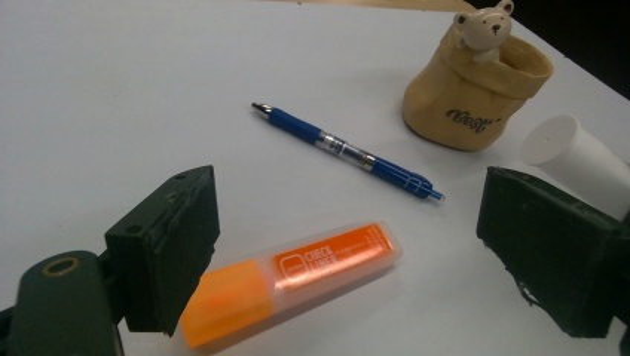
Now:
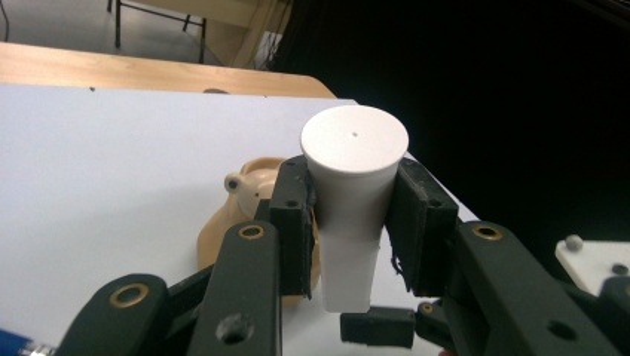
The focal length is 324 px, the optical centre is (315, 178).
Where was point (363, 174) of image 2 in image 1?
moved
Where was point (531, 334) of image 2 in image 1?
on the gripper
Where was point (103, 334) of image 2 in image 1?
on the gripper
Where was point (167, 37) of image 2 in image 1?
out of view
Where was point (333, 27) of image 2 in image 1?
out of view
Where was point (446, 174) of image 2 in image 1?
hidden
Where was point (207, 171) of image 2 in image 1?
[391, 61]
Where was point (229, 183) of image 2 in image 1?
[458, 19]
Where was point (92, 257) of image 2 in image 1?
[334, 102]
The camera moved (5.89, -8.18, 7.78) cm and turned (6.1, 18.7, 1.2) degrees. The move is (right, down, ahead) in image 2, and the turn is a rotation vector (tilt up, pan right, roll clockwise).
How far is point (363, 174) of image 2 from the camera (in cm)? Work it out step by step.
Same point in image 1: it moved, so can't triangulate
Depth by eye ≈ 8.5 cm
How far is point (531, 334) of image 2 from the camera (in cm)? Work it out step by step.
Same point in image 1: it moves with the camera, so can't triangulate
Depth by eye ≈ 4.7 cm
